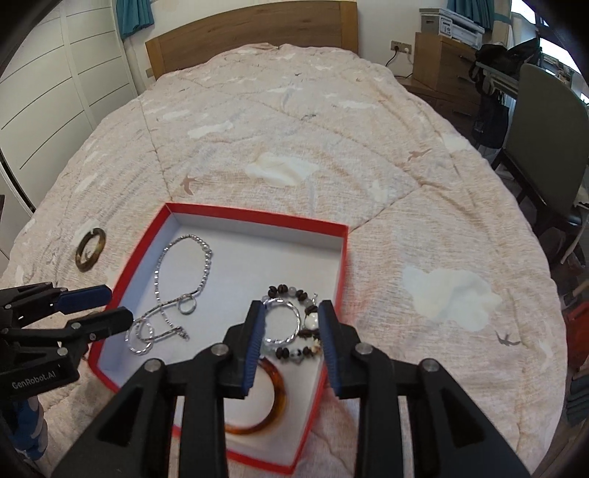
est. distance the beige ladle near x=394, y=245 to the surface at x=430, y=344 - Not in frame.
